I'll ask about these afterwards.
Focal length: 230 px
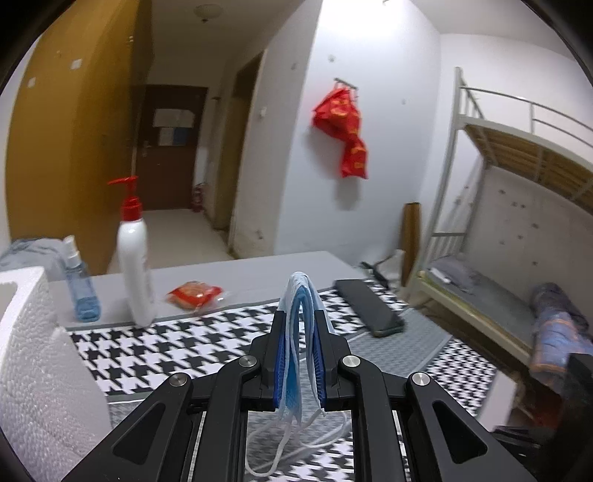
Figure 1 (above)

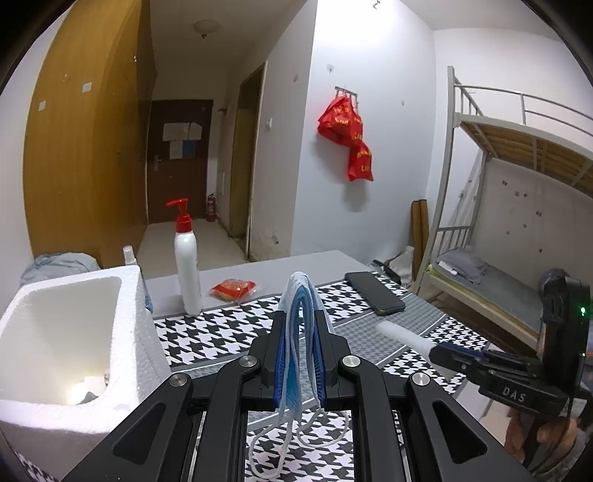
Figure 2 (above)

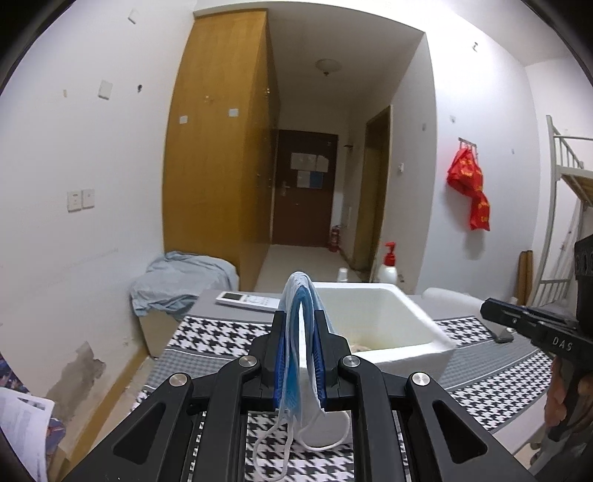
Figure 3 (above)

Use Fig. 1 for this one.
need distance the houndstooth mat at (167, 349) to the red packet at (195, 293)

10.3 cm

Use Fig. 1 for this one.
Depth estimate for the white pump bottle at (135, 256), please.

22.3 cm

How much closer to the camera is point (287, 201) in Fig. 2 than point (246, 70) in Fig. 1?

31.3 cm

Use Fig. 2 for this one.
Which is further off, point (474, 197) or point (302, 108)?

point (474, 197)

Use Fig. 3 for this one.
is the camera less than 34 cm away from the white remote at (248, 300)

no

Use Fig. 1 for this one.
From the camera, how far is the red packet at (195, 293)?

32.3 cm

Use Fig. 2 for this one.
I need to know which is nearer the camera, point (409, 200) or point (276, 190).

point (276, 190)

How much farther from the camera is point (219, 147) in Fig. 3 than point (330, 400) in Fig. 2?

122.4 cm

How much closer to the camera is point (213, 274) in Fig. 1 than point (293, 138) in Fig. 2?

93.2 cm

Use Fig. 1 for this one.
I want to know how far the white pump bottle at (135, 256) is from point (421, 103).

242.2 cm

